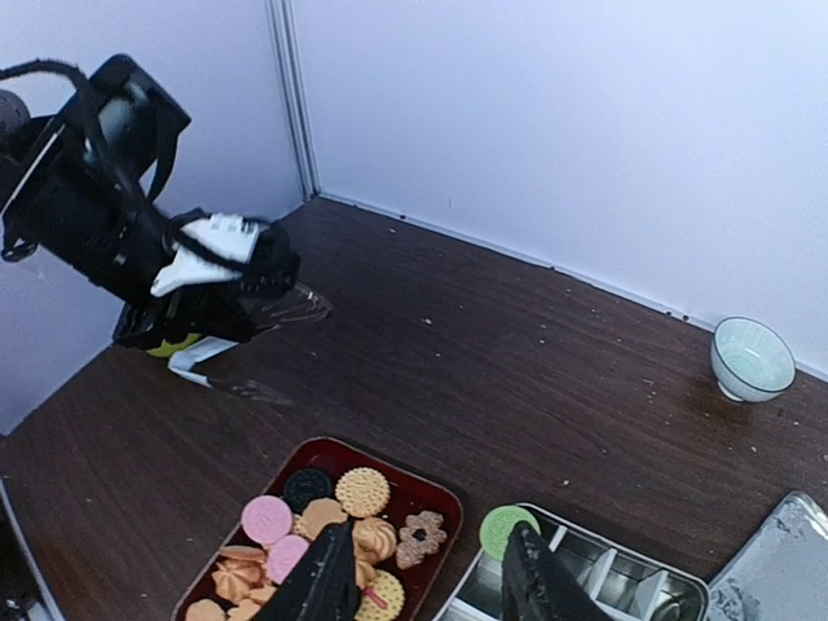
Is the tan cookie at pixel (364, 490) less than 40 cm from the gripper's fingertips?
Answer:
yes
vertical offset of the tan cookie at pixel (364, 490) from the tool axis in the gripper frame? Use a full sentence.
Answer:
The gripper's vertical error to the tan cookie at pixel (364, 490), expressed in its own frame, is 20.2 cm down.
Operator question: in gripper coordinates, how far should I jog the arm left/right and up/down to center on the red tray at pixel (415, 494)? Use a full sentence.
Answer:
To line the gripper up with the red tray at pixel (415, 494) in its own frame, it should move 0.6 cm to the left and 20.8 cm down.
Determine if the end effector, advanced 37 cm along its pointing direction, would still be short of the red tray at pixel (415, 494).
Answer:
no
